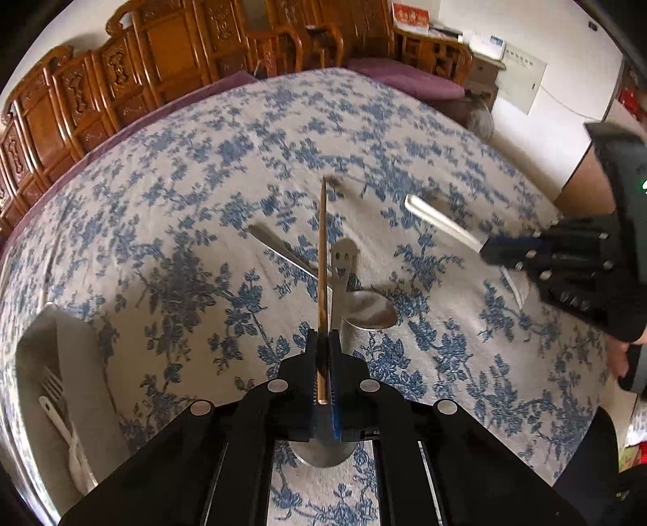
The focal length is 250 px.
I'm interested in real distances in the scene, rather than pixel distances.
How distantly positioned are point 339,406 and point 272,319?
11.0 cm

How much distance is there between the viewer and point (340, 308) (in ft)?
0.565

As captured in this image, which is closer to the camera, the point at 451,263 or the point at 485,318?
the point at 485,318

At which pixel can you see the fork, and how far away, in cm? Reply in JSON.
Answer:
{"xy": [440, 220], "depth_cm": 19.7}

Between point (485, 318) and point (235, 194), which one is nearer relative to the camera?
point (485, 318)

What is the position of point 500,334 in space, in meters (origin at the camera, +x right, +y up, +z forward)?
(0.143, -0.048, 0.159)

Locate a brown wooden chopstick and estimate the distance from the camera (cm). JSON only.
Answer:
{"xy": [322, 251], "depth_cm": 17.0}

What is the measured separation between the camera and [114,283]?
0.184 meters

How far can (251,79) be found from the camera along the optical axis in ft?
2.338

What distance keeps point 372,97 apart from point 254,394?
0.477 metres

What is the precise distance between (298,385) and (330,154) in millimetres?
257

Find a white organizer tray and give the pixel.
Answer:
(44, 356)

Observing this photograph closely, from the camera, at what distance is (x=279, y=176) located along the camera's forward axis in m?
0.244

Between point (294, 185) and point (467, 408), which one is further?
point (294, 185)

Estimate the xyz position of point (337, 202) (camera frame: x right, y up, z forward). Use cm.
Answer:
(1.4, 6.8, 22.4)

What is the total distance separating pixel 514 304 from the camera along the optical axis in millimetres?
172

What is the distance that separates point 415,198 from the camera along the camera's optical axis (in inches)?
8.04

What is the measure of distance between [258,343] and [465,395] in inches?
5.97

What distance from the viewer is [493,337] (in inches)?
6.26

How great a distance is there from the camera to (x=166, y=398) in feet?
0.455
